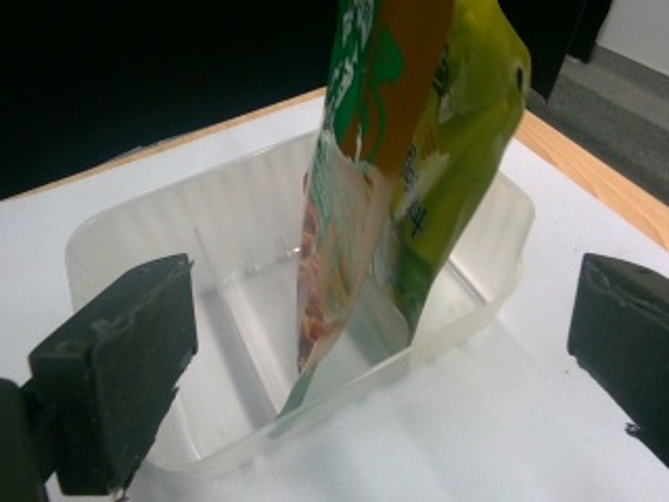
distance camera the container at (143, 224) Answer: about 27.7 cm
How far from the camera would you say the spot at (329, 335) is? Answer: about 19.3 cm
What's the depth of the spot at (97, 341) in this frame? Answer: about 6.2 cm
Work out how much farther the spot at (249, 356) lies from the camera than the spot at (107, 354) does. Answer: about 23.6 cm
